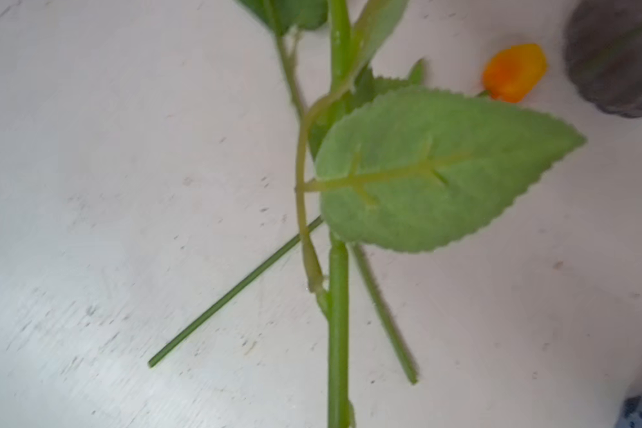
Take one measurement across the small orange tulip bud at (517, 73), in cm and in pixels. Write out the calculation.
True span ≈ 3.5 cm
Opposite edges: (495, 54), (533, 88)
Apparent span = √((533 - 495)² + (88 - 54)²) = 51 px
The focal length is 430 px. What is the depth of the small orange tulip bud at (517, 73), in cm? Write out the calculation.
Distance = focal length × true span / apparent span = 430 × 3.5 / 51 = 29.5 cm
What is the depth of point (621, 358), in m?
0.323
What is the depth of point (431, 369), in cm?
30.9
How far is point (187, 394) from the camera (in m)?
0.291
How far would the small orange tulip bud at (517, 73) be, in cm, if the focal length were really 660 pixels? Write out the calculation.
Distance = focal length × true span / apparent span = 660 × 3.5 / 51 = 45.3 cm
